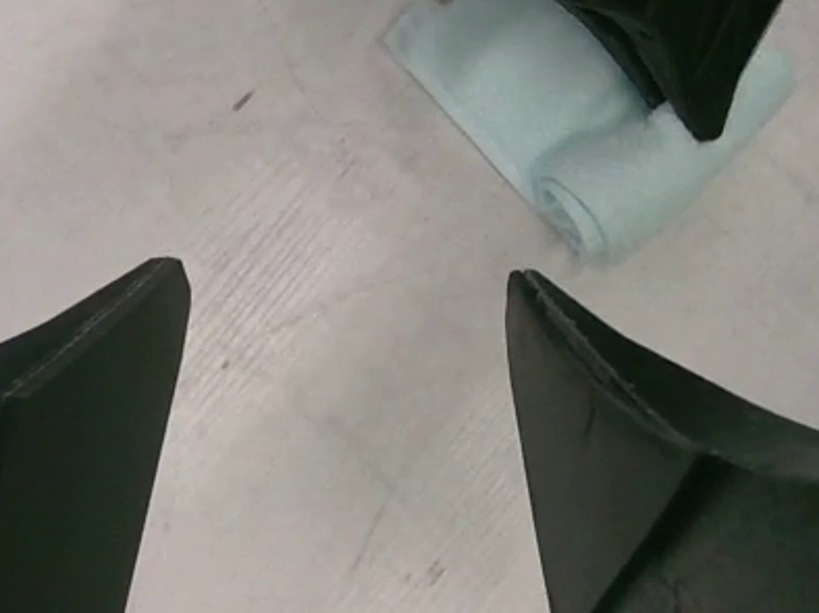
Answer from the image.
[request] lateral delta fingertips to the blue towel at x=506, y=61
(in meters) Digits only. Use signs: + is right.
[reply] +0.068
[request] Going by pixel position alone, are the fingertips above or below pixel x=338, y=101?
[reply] below
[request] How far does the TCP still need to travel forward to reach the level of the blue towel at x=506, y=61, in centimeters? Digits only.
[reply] 21.9
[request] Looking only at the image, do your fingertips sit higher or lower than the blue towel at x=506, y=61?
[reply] lower
